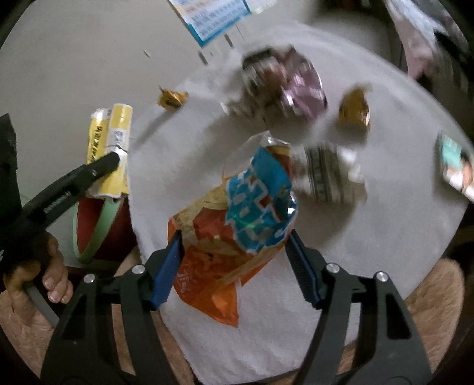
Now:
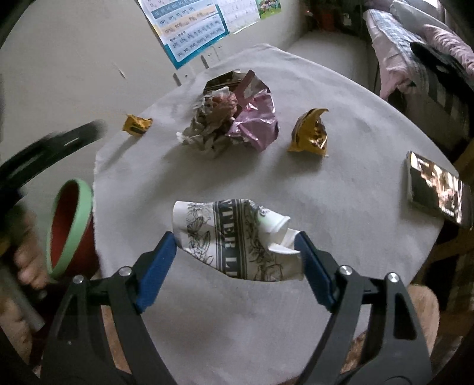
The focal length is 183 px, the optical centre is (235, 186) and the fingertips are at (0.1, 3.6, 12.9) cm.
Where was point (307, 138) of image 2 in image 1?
[354, 113]
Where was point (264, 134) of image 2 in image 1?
[315, 106]
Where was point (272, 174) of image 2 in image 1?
[323, 144]
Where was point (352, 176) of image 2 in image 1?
[393, 150]
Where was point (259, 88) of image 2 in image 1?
[304, 64]
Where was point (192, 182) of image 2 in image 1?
[241, 151]
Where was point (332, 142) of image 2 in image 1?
[374, 117]
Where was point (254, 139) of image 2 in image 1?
[306, 110]
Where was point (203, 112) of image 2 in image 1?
[255, 84]
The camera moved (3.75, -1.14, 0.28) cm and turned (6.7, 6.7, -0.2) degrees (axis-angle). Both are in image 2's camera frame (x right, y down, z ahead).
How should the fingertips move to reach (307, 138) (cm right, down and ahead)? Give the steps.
Match in image 1: (354, 113)
Lens distortion: too large to triangulate
Depth by eye ≈ 18.7 cm
Right of the camera ≈ 8.0 cm
Down from the camera ≈ -5.3 cm
Offset = (right, down, depth) - fingertips = (8.0, -5.3, 18.7) - (0.1, 3.6, 12.9) = (7.9, -8.9, 5.8) cm
Would closing now pinch that exact spot? no
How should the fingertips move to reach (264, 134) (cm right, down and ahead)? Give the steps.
Match in image 1: (315, 106)
Lens distortion: too large to triangulate
Depth by eye ≈ 19.8 cm
Right of the camera ≈ 3.3 cm
Down from the camera ≈ -5.9 cm
Offset = (right, down, depth) - fingertips = (3.3, -5.9, 19.8) - (0.1, 3.6, 12.9) = (3.2, -9.5, 6.9) cm
Would closing now pinch that exact spot? no
